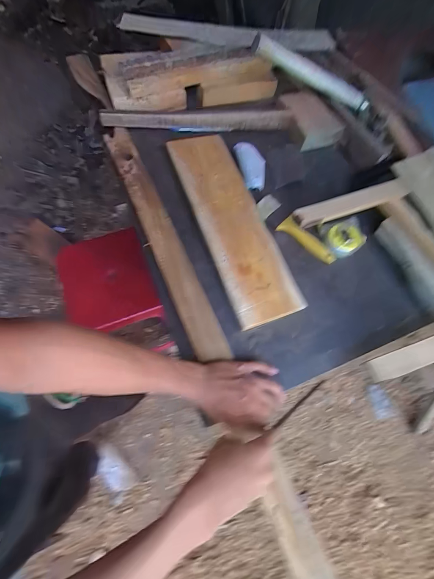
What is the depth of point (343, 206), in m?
0.465
